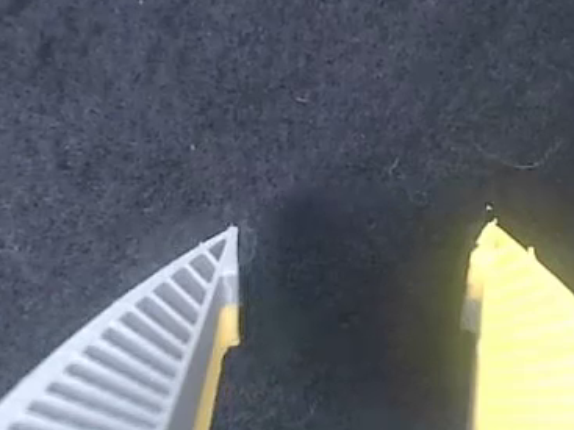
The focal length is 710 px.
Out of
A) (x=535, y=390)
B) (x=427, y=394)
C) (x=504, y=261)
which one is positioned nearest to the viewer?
(x=535, y=390)

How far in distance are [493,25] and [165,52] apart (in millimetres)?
58

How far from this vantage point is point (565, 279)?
5.31 inches

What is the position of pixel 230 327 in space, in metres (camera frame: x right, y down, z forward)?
(-0.009, 0.018, 0.119)

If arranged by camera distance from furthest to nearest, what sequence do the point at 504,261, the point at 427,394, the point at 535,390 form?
the point at 427,394
the point at 504,261
the point at 535,390

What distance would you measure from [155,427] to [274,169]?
0.06 m

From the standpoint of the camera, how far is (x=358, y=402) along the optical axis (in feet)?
0.47

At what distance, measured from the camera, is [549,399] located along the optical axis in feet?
0.29

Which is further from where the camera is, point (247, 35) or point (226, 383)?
point (226, 383)

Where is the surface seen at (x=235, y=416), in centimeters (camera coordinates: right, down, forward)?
(-1.0, 4.0, 14.7)

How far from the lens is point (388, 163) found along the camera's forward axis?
130 millimetres

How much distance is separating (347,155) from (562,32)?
0.04m

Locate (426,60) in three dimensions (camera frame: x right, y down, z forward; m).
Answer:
(0.025, -0.027, 0.124)

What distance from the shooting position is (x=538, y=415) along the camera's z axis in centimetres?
8.8

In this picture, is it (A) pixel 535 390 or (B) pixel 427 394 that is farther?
(B) pixel 427 394

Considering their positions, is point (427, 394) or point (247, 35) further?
point (427, 394)

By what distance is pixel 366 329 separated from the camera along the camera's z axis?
0.14 meters

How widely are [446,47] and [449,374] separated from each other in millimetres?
64

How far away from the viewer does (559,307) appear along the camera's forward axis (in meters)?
0.11

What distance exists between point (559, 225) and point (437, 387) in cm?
4.0

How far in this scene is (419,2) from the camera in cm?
12.1

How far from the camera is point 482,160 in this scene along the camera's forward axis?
0.13 metres

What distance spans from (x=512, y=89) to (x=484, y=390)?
0.187 ft
